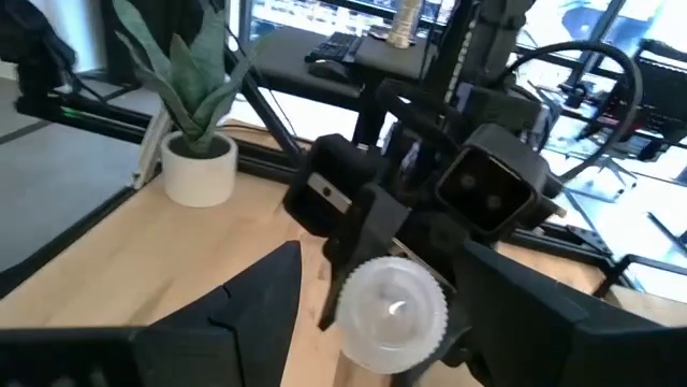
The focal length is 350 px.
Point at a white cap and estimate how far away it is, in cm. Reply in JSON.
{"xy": [392, 311], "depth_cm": 9.8}
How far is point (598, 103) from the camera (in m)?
1.89
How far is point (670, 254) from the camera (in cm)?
235.1
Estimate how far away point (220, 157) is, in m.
0.46
